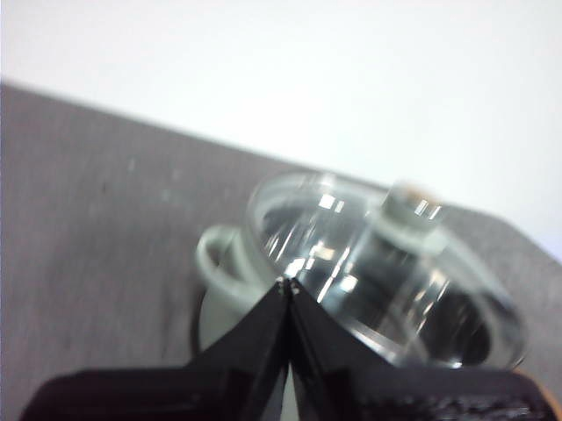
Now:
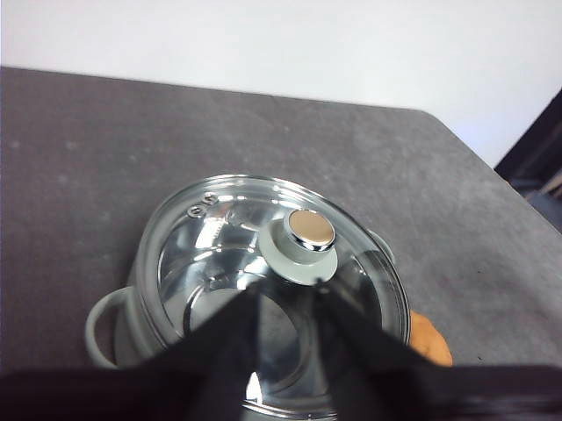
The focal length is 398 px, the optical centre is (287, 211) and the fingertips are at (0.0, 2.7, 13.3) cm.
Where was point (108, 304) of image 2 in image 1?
[216, 240]
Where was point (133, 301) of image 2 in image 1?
[240, 240]
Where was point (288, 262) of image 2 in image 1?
[399, 226]
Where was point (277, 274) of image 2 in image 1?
[387, 240]
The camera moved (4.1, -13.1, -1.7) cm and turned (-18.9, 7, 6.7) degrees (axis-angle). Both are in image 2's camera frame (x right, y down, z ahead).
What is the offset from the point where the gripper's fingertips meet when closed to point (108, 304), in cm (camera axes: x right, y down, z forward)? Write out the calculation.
In image 1: (216, 240)
Lens distortion: small
With the camera's turn undone = (216, 240) rotated by (18.9, -7, -6.7) degrees = (158, 117)
Shift in y = 117 - 304 = -187 px
Pixels from centre = 117 - 211 = -94 px
Depth = (focal length * move down - pixels from centre * move ahead) / shift = (398 * (-13.1) - (-94) * (-1.7)) / (-187) = (-5213.8 - 159.8) / (-187) = -5373.6 / (-187) = 28.7 cm
Right of the camera = (x - centre x) * depth / focal length = (108 - 287) * 28.7 / 398 = -12.9 cm
Down from the camera = (y - centre y) * depth / focal length = (304 - 211) * 28.7 / 398 = 6.7 cm
From the fingertips = (right, down, depth) - fingertips = (-12.9, 6.7, 28.7) - (0.0, 2.7, 13.3) = (-12.9, 4.0, 15.4) cm
Between the fingers? no
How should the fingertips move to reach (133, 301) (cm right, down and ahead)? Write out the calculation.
In image 1: (240, 240)
Lens distortion: small
With the camera's turn undone = (240, 240) rotated by (18.9, -7, -6.7) degrees = (183, 114)
Shift in y = 114 - 301 = -187 px
Pixels from centre = 114 - 211 = -97 px
Depth = (focal length * move down - pixels from centre * move ahead) / shift = (398 * (-13.1) - (-97) * (-1.7)) / (-187) = (-5213.8 - 164.9) / (-187) = -5378.7 / (-187) = 28.8 cm
Right of the camera = (x - centre x) * depth / focal length = (133 - 287) * 28.8 / 398 = -11.1 cm
Down from the camera = (y - centre y) * depth / focal length = (301 - 211) * 28.8 / 398 = 6.5 cm
From the fingertips = (right, down, depth) - fingertips = (-11.1, 6.5, 28.8) - (0.0, 2.7, 13.3) = (-11.1, 3.8, 15.5) cm
Between the fingers? no
